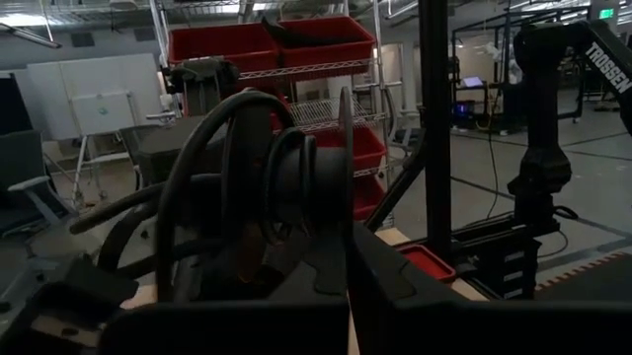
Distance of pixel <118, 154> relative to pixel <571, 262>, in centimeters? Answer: About 485.4 centimeters.
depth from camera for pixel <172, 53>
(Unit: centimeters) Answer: About 160.9 centimeters.
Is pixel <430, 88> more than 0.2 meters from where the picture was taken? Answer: Yes.
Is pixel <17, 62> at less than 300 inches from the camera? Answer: Yes.
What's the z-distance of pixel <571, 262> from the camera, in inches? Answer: About 70.6 inches.
